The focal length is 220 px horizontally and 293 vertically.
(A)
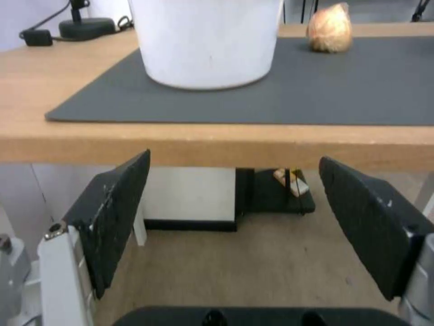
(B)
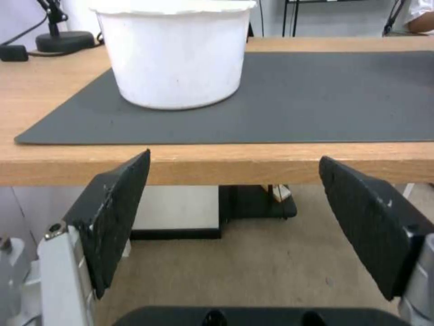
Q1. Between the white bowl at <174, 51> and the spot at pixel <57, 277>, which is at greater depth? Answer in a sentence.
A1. Ranking the white bowl at <174, 51> and the spot at pixel <57, 277> by depth, the farther comes out as the white bowl at <174, 51>.

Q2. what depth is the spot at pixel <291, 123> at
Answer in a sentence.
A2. From the lens, the spot at pixel <291, 123> is about 27.7 cm away.

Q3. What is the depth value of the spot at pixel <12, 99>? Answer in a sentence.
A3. The distance between the lens and the spot at pixel <12, 99> is 34.4 cm.

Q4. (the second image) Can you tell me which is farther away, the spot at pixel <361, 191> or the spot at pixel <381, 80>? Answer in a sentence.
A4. In terms of distance to the camera, between the spot at pixel <361, 191> and the spot at pixel <381, 80> the larger belongs to the spot at pixel <381, 80>.

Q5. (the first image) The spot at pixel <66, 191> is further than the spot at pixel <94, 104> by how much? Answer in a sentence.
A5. How much farther the spot at pixel <66, 191> is than the spot at pixel <94, 104> from the camera: 79.5 cm.

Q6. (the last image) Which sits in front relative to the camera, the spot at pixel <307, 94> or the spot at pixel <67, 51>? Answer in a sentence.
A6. Of the spot at pixel <307, 94> and the spot at pixel <67, 51>, the one in front from the camera's view is the spot at pixel <307, 94>.

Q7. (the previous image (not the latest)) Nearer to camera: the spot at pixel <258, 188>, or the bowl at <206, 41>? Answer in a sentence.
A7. When the spot at pixel <258, 188> and the bowl at <206, 41> are compared by distance to the camera, the closer is the bowl at <206, 41>.

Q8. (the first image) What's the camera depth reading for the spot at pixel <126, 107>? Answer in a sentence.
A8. The spot at pixel <126, 107> sits 25.3 cm from the camera.

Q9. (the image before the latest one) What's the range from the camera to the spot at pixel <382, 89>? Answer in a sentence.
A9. The spot at pixel <382, 89> appears at a camera distance of 28.9 cm.

